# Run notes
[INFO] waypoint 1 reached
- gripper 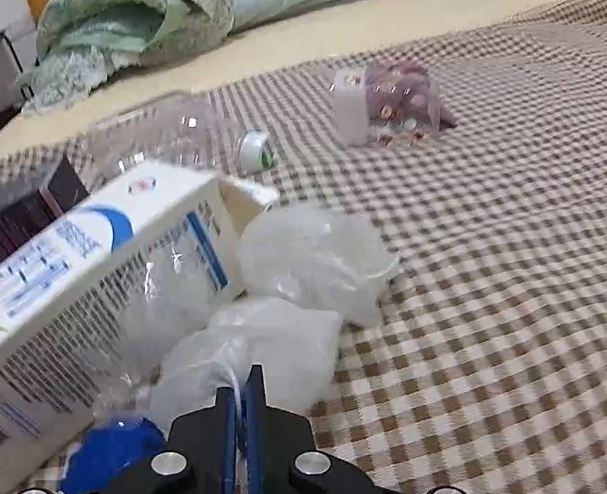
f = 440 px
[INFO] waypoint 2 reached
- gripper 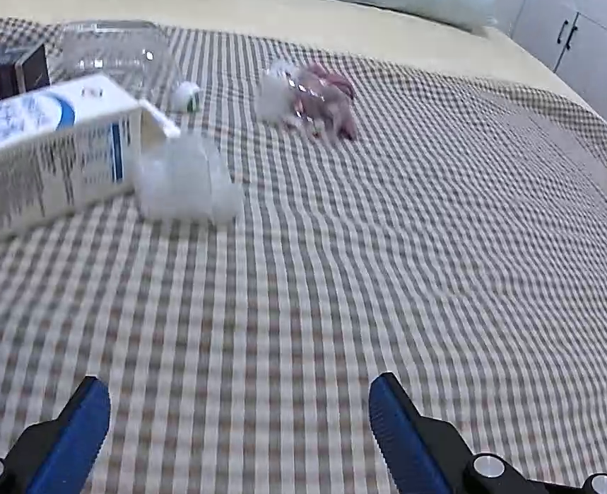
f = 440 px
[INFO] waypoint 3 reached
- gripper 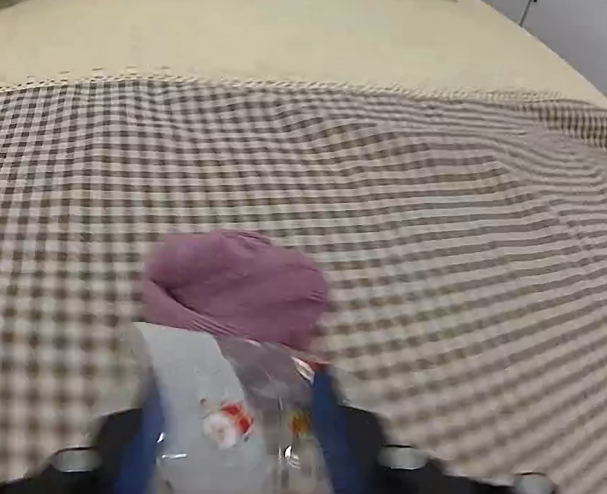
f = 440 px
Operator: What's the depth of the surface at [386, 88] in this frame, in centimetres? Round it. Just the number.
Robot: 45
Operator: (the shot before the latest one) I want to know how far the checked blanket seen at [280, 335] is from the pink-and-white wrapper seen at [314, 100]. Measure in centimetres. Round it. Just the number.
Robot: 29
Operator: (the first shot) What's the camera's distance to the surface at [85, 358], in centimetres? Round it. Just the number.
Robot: 18
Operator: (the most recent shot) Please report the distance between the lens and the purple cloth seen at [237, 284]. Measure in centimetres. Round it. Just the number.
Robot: 19
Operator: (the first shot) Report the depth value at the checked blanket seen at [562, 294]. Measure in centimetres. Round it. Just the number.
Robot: 20
